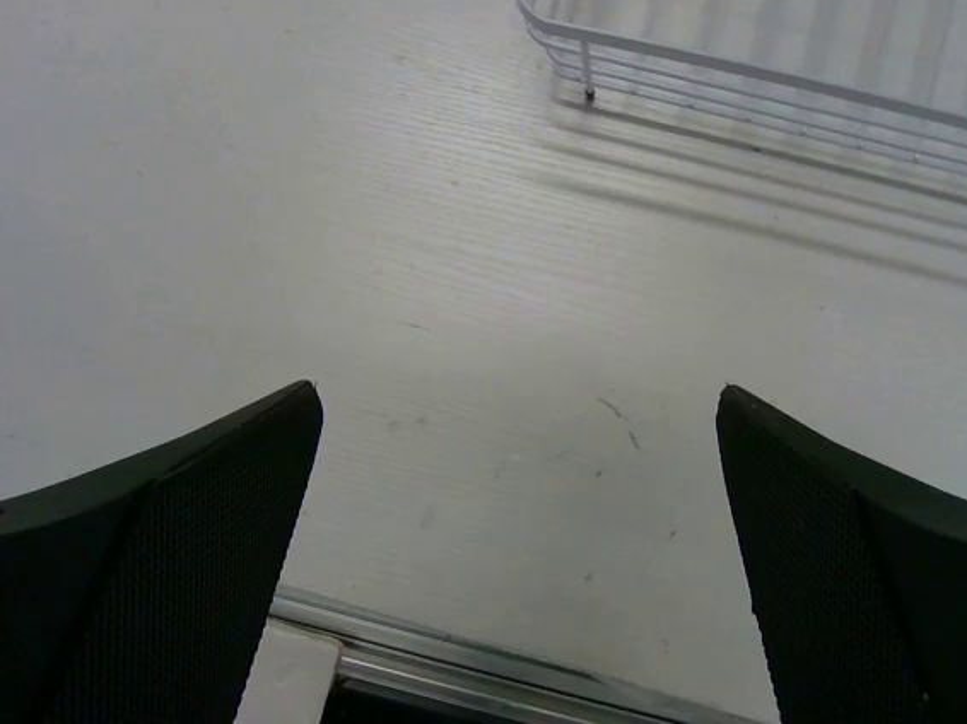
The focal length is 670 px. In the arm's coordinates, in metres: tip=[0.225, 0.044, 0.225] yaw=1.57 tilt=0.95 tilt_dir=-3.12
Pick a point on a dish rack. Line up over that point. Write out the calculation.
Dish rack: at (913, 33)
Going straight down, the gripper lands at: (548, 378)
Error right in the image ≈ 0.200 m
Error up in the image ≈ 0.192 m
Image right, in the arm's axes = (cos(yaw), sin(yaw)) = (cos(1.57), sin(1.57)) = (0.001, 1.000)
Image up, in the arm's axes = (-sin(yaw), cos(yaw)) = (-1.000, 0.001)
Move = error right × image right + error up × image up = 0.200 × (0.001, 1.000) + 0.192 × (-1.000, 0.001) = (-0.192, 0.200) m
Target = tip + move = (0.225, 0.044) + (-0.192, 0.200) = (0.033, 0.244) m
Length of the move = √((-0.192)² + 0.200²) = 0.277 m
Lined up before moving (within 0.02 m)? 0.277 ≥ 0.02, so no
